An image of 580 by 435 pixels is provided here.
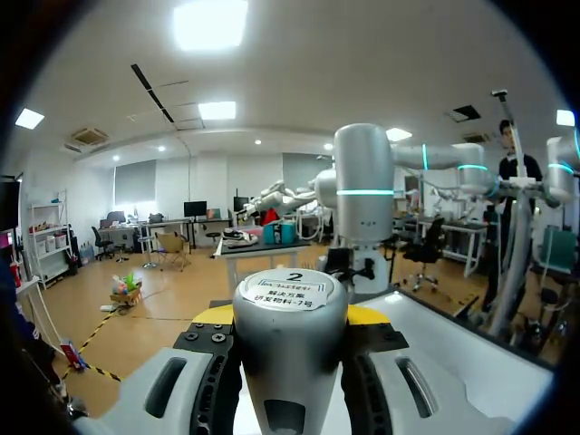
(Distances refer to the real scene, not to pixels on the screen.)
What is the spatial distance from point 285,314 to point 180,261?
415.7 centimetres

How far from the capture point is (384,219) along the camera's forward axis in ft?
0.894

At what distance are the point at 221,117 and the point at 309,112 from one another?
1521mm

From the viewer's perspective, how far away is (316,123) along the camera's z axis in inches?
134.62

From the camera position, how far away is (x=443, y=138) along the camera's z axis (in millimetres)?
3104

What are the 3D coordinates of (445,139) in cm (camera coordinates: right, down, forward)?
(354.7, -201.2, 313.3)

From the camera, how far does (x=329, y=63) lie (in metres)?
1.563

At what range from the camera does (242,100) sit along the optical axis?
91.69 inches

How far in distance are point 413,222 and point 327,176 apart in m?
4.448

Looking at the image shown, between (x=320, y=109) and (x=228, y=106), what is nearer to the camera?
(x=228, y=106)

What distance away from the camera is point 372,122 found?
10.327 ft

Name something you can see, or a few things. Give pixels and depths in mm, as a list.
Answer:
- inspection probe (290, 348): 62 mm

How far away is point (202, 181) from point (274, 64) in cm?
357.5

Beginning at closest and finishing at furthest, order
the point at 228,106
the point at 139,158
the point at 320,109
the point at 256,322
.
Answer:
the point at 256,322 → the point at 228,106 → the point at 320,109 → the point at 139,158

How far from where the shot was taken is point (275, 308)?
65 mm

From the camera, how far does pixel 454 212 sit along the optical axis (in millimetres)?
3024

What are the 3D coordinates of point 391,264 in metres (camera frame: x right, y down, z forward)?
(1.183, 0.483, 2.089)

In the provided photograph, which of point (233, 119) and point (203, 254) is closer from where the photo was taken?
point (233, 119)
